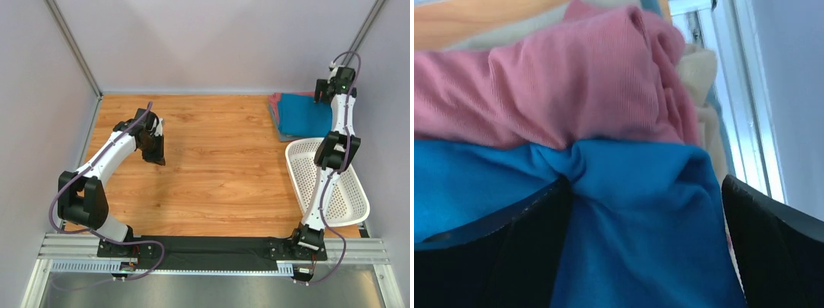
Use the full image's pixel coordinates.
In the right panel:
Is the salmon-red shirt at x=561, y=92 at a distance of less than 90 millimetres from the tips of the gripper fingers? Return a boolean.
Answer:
True
